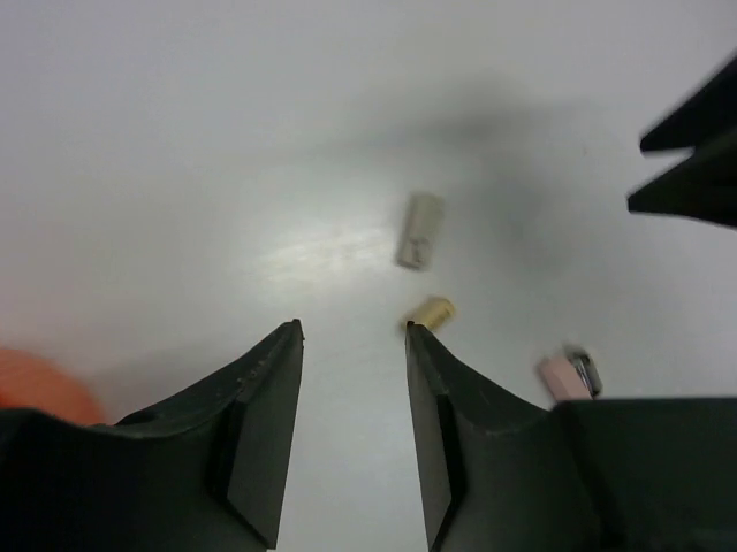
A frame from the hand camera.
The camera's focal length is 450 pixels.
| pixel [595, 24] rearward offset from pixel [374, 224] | 8.2 centimeters |
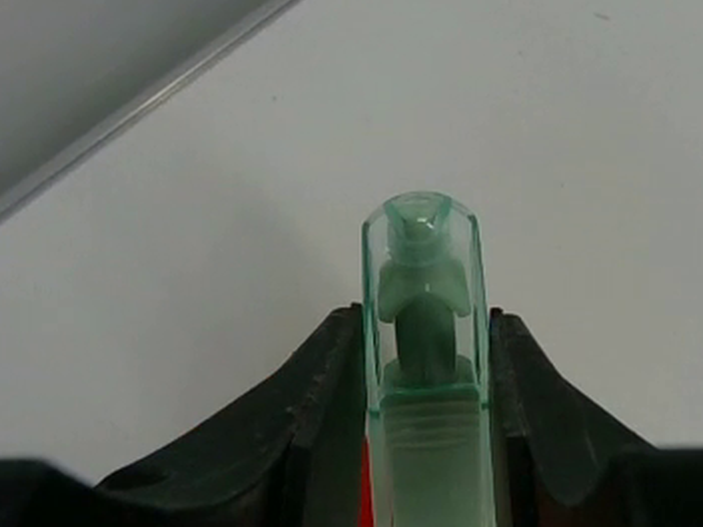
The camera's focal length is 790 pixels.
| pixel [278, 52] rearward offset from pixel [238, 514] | 38.6 centimeters |
